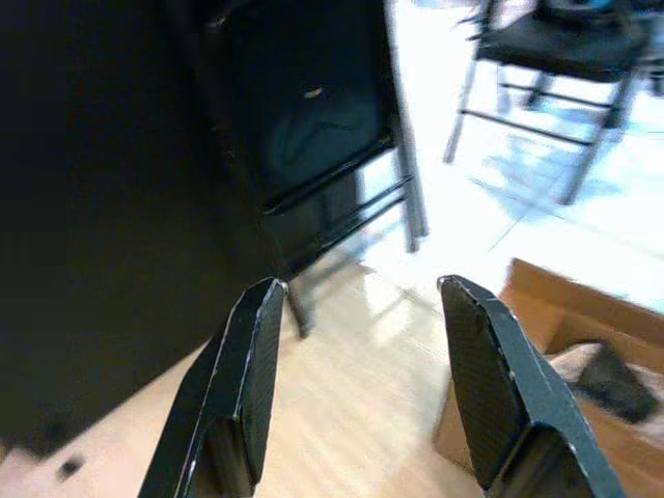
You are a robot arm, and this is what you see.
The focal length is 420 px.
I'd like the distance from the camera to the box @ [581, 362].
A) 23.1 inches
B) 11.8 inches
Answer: A)
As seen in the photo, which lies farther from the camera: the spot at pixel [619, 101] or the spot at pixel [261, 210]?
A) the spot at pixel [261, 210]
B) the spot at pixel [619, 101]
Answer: B)
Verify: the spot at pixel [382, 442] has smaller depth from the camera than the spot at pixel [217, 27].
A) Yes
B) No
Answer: B)
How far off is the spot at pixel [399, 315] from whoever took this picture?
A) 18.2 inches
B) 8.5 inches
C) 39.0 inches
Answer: C)
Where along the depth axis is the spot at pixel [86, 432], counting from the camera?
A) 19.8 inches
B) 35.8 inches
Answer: B)
